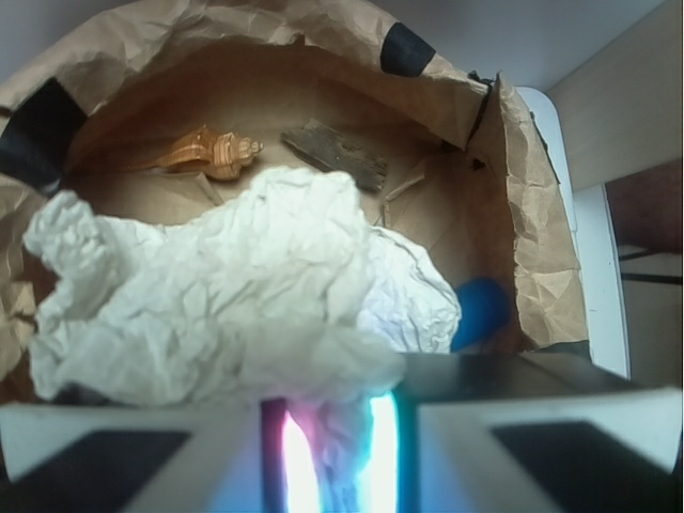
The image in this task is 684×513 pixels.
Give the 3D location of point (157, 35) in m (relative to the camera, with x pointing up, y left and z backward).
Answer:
(0.087, 0.065, -0.129)

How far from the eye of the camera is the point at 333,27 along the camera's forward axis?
0.15 metres

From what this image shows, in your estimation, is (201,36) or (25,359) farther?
(201,36)

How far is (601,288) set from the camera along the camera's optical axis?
243 mm

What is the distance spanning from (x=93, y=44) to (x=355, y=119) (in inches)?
5.58

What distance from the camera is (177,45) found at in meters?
0.14

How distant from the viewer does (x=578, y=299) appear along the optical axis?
0.413 feet

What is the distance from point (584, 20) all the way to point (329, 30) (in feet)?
0.48

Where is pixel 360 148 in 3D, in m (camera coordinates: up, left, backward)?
(0.070, -0.022, -0.216)

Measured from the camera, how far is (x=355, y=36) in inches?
5.66

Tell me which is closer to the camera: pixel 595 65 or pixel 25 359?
pixel 25 359

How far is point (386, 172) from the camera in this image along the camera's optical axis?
0.22 m

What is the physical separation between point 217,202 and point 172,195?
0.03 m

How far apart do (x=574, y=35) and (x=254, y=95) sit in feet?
0.62

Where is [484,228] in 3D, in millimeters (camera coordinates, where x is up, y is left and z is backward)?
(21, -100, -219)

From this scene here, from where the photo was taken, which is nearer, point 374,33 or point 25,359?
point 25,359

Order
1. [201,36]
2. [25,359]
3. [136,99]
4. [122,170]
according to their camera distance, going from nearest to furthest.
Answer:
[25,359]
[201,36]
[136,99]
[122,170]

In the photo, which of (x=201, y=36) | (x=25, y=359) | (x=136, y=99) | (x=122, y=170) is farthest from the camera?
(x=122, y=170)

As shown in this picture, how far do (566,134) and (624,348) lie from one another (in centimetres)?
16.3

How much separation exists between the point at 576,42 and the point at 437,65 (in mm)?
121

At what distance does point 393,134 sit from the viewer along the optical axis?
0.730ft

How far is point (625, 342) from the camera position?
9.59 inches

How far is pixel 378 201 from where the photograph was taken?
0.733 ft
